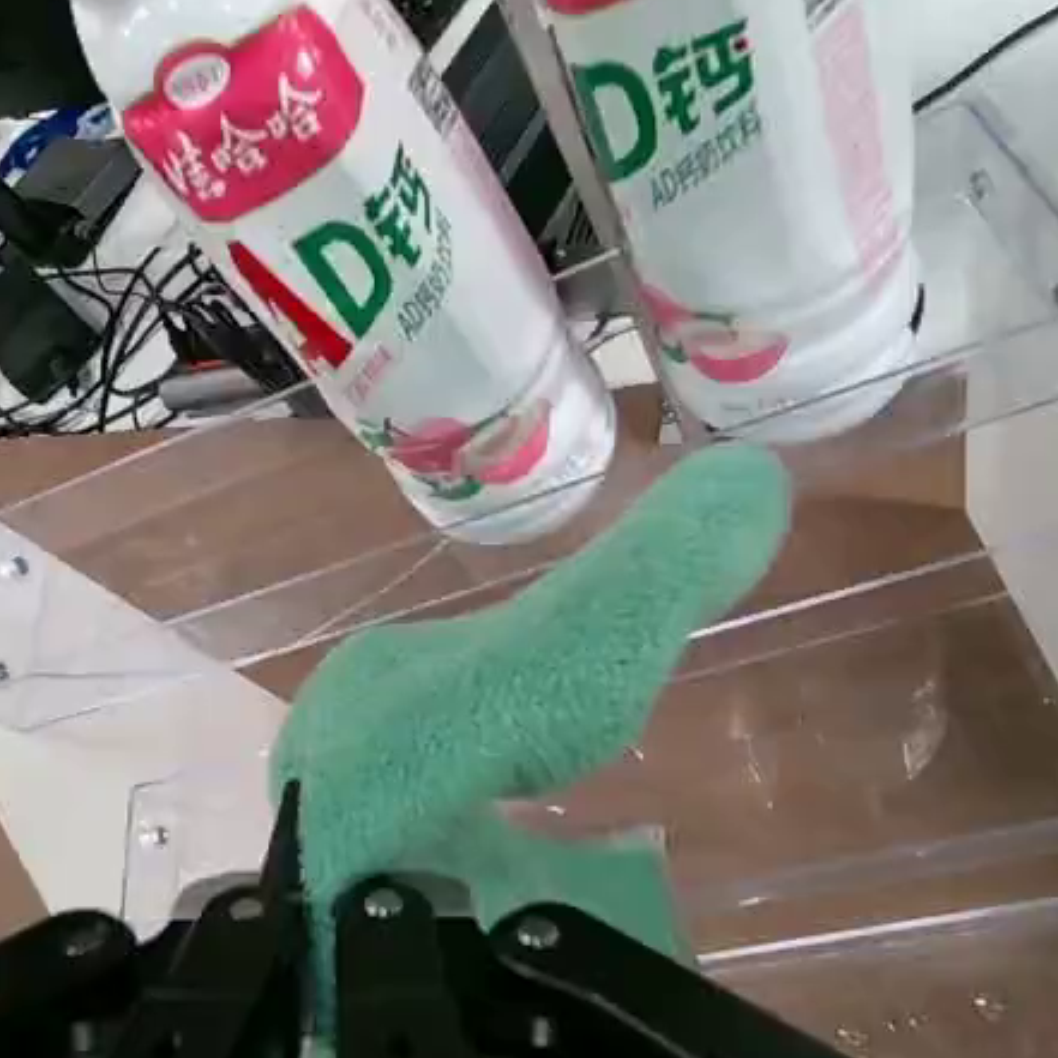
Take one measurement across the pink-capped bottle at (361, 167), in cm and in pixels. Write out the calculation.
True span ≈ 5.8 cm
Opposite edges: (213, 262), (454, 109)
Apparent span = √((454 − 213)² + (262 − 109)²) = 285 px
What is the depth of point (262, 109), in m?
0.158
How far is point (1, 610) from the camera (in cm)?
33.4
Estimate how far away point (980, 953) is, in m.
0.320
